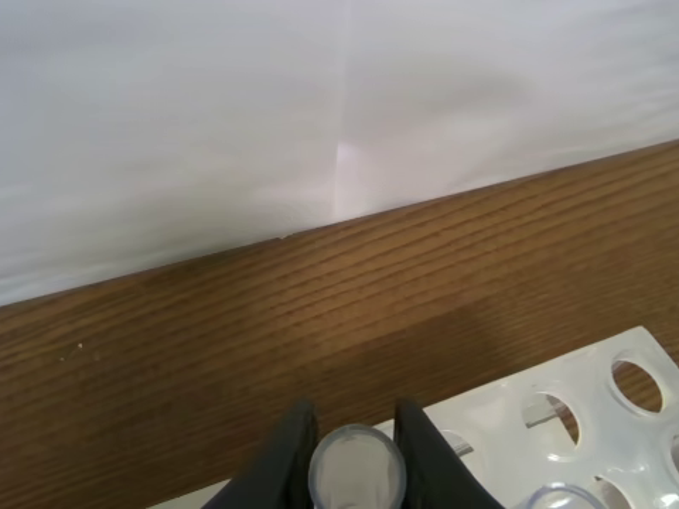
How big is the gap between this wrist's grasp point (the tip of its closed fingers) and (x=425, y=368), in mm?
141

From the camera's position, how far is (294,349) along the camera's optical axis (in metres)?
0.234

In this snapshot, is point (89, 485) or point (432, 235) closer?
point (89, 485)

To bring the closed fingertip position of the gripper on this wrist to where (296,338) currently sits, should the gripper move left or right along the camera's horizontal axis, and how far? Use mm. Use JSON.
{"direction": "left", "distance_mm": 25}

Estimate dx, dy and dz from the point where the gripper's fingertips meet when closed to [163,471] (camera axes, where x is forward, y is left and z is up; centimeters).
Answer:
(10.3, 7.9, -5.8)

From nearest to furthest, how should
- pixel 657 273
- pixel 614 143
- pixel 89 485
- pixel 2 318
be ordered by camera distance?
pixel 89 485, pixel 2 318, pixel 657 273, pixel 614 143

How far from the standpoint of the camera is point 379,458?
0.074 m

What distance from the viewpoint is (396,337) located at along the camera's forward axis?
0.239 metres

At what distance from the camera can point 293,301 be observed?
0.822ft

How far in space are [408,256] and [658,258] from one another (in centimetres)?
15.7

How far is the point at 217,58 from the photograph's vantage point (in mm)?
186

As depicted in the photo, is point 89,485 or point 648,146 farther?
point 648,146

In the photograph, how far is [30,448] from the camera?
0.207 meters

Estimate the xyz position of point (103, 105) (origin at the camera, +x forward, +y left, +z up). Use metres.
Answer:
(0.186, 0.095, 0.060)

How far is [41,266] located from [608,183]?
358 mm

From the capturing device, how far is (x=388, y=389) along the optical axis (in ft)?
0.729

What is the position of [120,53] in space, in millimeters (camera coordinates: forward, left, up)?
(173, 82, 76)

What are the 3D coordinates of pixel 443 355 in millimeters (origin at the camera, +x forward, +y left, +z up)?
(234, -54, -52)

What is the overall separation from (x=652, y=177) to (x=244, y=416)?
1.044 ft

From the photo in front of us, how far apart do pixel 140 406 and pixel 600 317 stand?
24.5cm

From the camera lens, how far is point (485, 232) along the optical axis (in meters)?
0.286

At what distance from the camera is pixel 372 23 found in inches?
7.72

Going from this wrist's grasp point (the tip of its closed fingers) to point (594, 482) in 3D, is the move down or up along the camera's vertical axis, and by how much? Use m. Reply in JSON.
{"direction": "down", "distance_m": 0.025}

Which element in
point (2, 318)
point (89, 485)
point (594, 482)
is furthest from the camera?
point (2, 318)

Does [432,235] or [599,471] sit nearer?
[599,471]

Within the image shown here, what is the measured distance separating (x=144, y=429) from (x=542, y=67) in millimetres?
274
